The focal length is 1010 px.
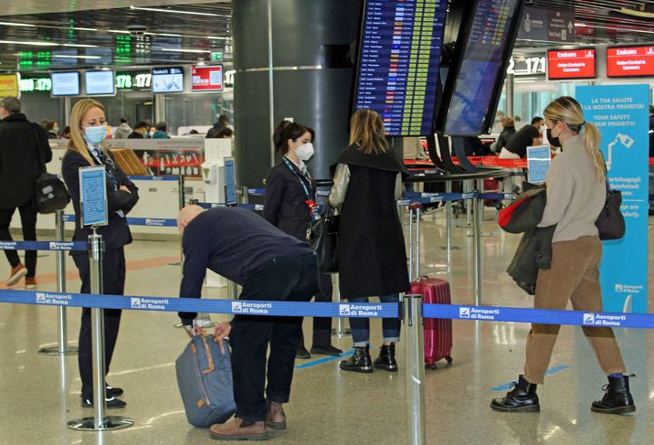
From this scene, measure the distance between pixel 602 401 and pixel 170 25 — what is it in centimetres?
1464

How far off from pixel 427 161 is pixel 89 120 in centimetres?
1016

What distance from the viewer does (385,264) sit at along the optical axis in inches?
247

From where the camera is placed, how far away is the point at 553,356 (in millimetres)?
6933

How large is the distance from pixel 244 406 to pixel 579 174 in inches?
83.2

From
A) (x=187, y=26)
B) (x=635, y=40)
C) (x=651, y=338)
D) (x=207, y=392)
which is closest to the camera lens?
(x=207, y=392)

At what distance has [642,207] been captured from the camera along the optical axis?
7.71m

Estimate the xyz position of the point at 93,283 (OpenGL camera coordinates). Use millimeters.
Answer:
(-1251, -328, -5438)

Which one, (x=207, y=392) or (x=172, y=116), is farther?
(x=172, y=116)

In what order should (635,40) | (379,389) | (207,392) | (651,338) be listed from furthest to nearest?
(635,40) > (651,338) > (379,389) > (207,392)

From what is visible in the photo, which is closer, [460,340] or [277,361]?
[277,361]

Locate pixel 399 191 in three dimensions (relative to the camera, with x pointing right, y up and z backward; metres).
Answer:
(0.46, 0.20, -6.48)

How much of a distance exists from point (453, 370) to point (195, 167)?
327 inches

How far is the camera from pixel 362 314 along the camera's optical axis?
4.40m

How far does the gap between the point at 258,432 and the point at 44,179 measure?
8.10ft

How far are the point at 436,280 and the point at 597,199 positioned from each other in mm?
1724

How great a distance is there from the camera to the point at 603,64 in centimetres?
2338

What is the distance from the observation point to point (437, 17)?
8403mm

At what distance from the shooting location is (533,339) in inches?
216

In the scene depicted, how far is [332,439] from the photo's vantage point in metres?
5.13

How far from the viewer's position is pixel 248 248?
16.0 feet

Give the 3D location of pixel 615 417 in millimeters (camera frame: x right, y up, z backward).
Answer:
(1546, -1043, -5424)

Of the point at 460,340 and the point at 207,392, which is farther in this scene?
the point at 460,340
